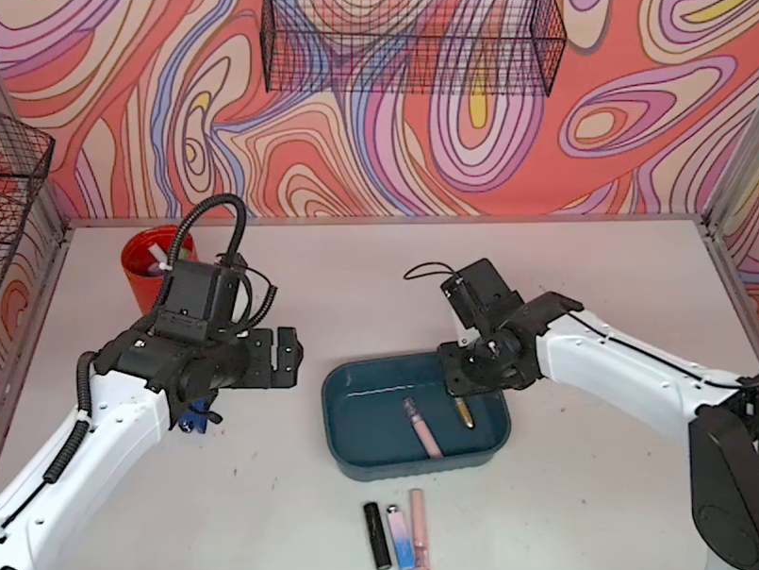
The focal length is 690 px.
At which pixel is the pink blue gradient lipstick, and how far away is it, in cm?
(404, 544), 85.7 cm
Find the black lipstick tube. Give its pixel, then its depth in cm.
(379, 544), 85.8 cm
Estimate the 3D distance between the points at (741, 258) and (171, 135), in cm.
100.1
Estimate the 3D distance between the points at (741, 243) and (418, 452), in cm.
71.0
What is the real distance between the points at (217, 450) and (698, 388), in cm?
64.4
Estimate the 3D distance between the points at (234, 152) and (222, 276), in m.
0.556
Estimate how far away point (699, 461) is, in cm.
50.2
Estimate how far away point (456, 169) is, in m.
1.194
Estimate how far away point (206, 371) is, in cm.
61.6
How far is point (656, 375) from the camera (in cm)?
56.2
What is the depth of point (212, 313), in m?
0.648
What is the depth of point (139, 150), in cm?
114.9
